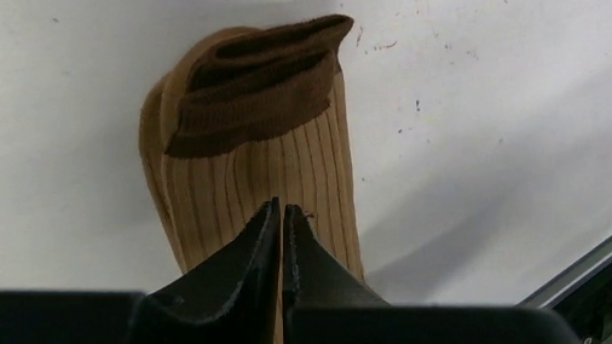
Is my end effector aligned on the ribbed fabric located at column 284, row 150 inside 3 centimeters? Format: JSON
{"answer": true}
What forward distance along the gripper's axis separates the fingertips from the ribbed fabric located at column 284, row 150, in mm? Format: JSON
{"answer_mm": 37}
